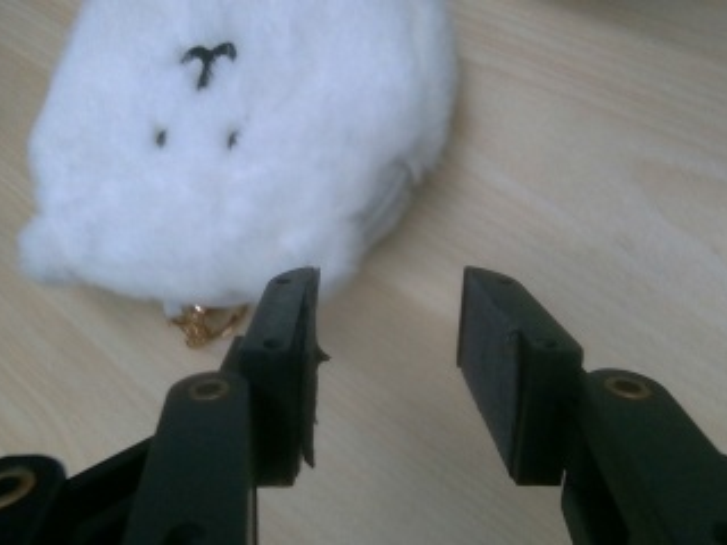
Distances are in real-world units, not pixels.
Straight-line distance, the point at (666, 284) to the point at (421, 57): four inches.
Measured from the camera, the point at (310, 35) is six inches away.
The distance between the lens and the point at (637, 32) is six inches.
